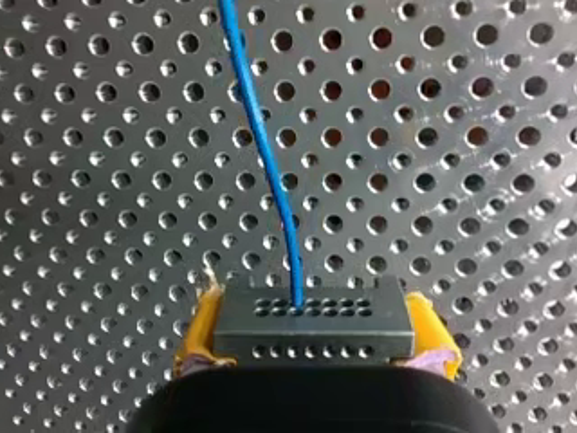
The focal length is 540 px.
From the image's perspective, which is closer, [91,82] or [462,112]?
[462,112]

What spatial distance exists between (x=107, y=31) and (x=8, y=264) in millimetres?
135

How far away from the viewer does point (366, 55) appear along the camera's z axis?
0.727 feet

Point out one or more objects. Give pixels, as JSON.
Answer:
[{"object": "blue cable", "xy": [264, 145]}, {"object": "dark grey connector", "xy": [314, 318]}]

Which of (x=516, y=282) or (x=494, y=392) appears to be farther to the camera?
(x=494, y=392)

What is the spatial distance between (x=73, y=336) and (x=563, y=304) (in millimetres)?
250

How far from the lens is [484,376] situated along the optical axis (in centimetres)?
26.4

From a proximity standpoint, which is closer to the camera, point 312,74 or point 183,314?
point 312,74

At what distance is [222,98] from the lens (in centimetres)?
23.8

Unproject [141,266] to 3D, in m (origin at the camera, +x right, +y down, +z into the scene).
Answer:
(-0.074, 0.025, 0.275)

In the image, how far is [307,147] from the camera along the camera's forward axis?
0.783 feet

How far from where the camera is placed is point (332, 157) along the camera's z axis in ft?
0.782

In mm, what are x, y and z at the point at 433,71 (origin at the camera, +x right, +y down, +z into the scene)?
(59, -58, 219)

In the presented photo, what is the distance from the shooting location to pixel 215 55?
0.761 ft

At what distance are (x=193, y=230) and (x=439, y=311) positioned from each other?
0.124 m

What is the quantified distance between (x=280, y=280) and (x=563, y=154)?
0.139m

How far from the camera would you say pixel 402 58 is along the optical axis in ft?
0.730

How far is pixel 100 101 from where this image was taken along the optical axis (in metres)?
0.248
